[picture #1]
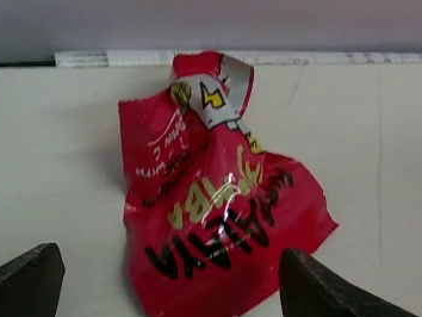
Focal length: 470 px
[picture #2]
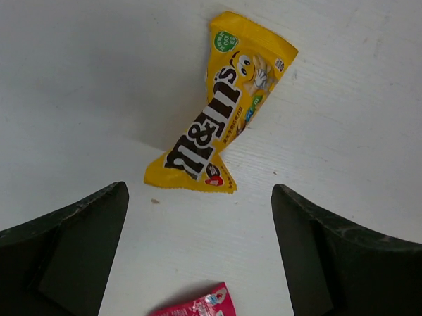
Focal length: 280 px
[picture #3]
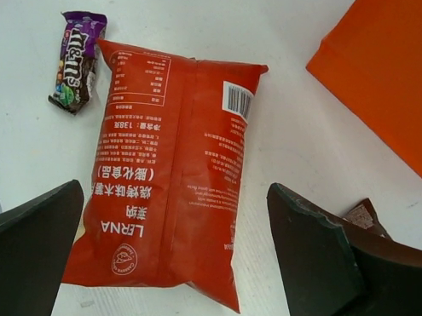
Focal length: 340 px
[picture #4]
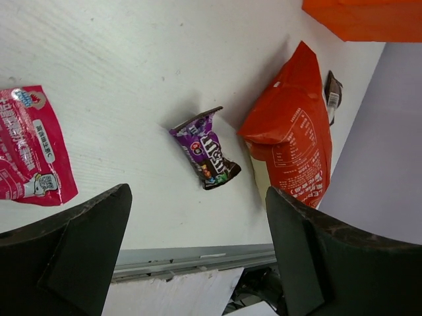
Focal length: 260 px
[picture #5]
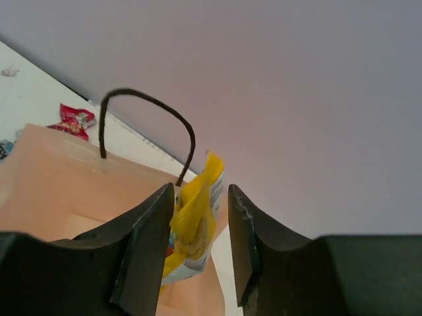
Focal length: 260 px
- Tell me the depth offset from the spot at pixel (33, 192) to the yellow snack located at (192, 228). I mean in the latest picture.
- About -8.6cm.
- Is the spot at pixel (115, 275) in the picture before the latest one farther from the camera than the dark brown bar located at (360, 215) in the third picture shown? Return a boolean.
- False
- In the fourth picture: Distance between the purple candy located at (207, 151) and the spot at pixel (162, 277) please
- About 19.1cm.
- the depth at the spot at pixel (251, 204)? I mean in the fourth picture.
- About 46.4cm.
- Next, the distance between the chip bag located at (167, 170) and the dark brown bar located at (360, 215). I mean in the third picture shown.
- About 22.3cm.
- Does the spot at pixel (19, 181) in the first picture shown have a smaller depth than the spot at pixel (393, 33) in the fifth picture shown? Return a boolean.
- True
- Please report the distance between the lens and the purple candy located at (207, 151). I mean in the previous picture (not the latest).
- About 29.3cm.
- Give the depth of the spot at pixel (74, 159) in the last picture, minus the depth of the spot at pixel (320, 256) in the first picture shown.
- 6.0cm.
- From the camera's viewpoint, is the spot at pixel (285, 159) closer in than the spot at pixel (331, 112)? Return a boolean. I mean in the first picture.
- True
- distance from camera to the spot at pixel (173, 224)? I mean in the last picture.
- About 14.4cm.
